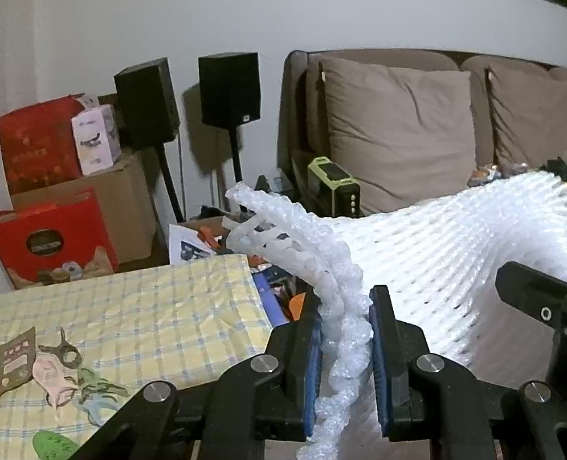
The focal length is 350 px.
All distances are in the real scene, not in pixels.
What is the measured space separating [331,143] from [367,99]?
0.172m

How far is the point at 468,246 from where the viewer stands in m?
0.146

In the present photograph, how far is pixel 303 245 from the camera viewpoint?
11.6 cm

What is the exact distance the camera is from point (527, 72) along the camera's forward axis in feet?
3.615

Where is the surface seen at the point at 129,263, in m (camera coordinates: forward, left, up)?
(0.916, 0.435, -0.097)

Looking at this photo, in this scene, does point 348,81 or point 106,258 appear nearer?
point 106,258

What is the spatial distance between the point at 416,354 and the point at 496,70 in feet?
4.551

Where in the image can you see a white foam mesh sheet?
[439,261]

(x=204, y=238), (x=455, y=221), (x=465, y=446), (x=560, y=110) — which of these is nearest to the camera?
(x=465, y=446)

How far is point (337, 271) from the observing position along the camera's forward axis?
0.359 ft

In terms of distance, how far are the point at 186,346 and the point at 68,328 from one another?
0.206 metres

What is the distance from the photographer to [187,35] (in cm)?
102.7

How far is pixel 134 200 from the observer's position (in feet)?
2.793

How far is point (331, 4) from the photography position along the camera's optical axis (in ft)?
3.475

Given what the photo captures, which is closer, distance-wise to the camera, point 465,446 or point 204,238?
point 465,446

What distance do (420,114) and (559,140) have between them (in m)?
0.703

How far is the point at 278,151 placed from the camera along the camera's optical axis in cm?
128.4

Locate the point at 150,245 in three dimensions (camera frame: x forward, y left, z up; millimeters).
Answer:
(958, 384, -48)

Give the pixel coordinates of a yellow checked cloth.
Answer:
[138, 312]
